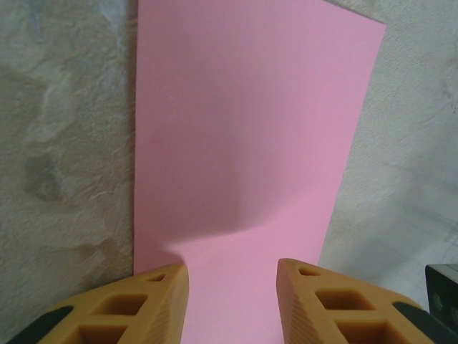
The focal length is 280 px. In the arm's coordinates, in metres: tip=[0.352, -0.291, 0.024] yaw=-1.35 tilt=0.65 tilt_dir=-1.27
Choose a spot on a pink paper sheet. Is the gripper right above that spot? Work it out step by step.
Pink paper sheet: pixel (252, 86)
Spot straight below the gripper: (215, 259)
Gap right in the image ≈ 0.012 m
Gap up in the image ≈ 0.059 m
Image right, in the arm's axes = (cos(yaw), sin(yaw)) = (cos(-1.35), sin(-1.35)) = (0.219, -0.976)
Image up, in the arm's axes = (-sin(yaw), cos(yaw)) = (0.976, 0.219)
Move = gap right × image right + gap up × image up = 0.012 × (0.219, -0.976) + 0.059 × (0.976, 0.219) = (0.060, 0.001) m
Goal = tip + move = (0.352, -0.291) + (0.060, 0.001) = (0.412, -0.290) m
Length of the move = √(0.060² + 0.001²) = 0.060 m
Lined up (within 0.02 m)? 0.060 ≥ 0.02, so no
